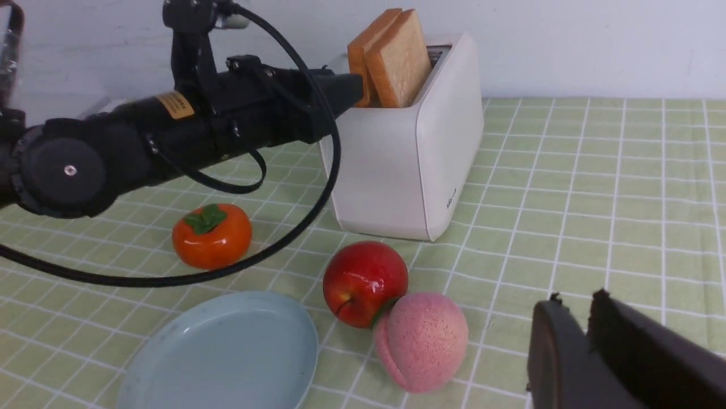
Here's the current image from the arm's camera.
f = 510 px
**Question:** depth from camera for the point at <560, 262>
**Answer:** 52.4 cm

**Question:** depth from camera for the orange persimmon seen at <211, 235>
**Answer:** 57.9 cm

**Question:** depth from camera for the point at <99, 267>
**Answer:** 68.5 cm

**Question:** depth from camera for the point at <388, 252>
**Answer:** 47.8 cm

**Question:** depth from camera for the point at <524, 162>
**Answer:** 67.0 cm

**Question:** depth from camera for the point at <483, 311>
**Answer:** 49.3 cm

